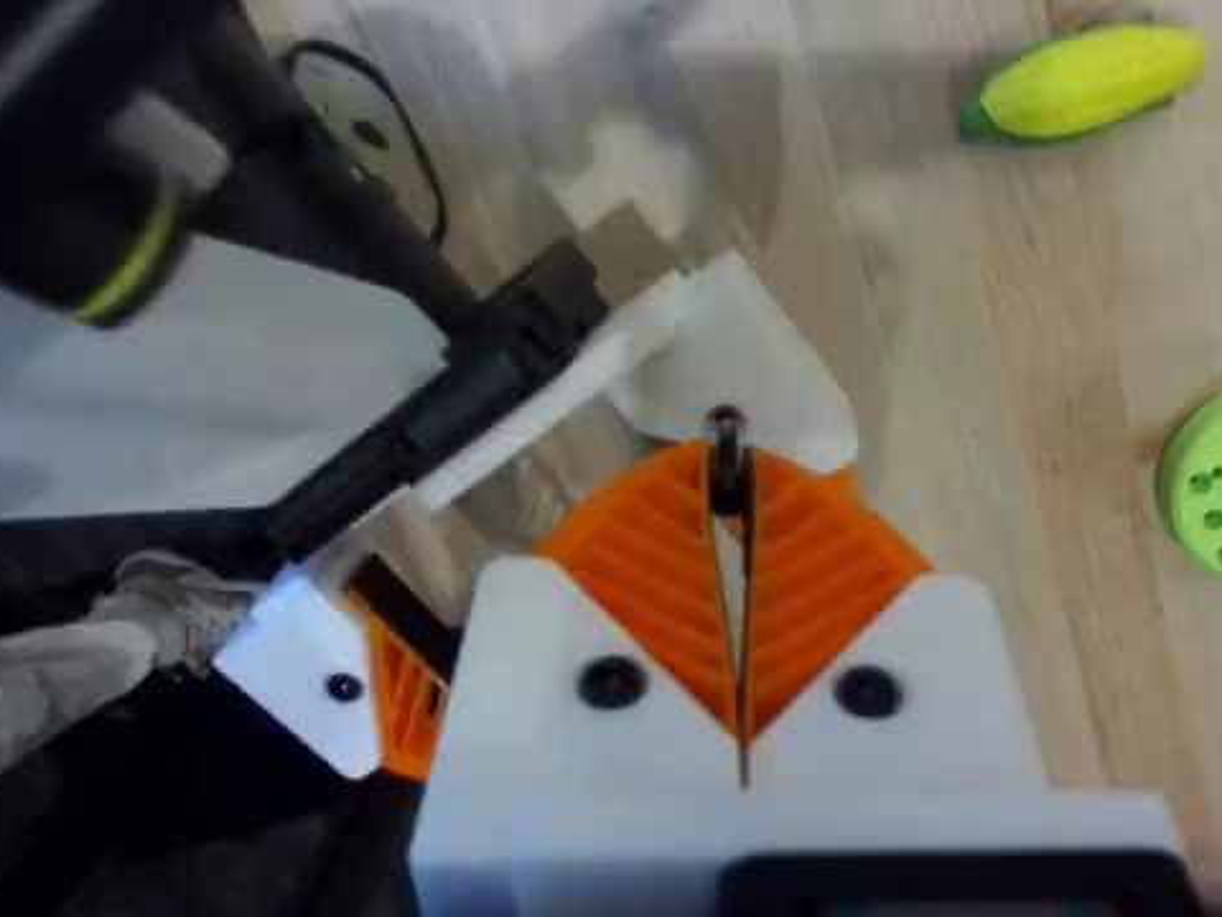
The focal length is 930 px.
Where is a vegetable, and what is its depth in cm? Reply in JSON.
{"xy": [1085, 85], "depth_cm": 33.2}
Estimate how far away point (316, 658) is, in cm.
24.7
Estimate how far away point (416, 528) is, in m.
0.426
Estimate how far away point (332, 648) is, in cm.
24.7
